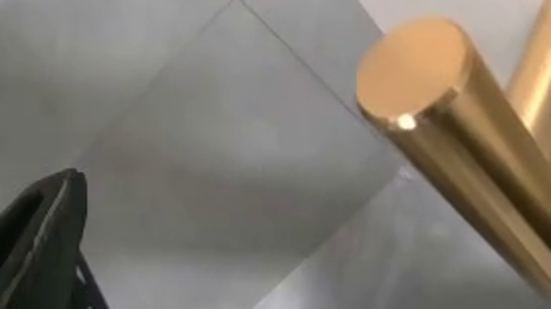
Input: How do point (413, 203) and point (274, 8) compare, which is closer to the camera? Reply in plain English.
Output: Should be point (274, 8).
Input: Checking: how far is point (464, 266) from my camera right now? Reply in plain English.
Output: That's 32.3 inches.
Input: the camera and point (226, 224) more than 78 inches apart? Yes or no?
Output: no
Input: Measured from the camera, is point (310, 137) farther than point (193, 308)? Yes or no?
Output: no
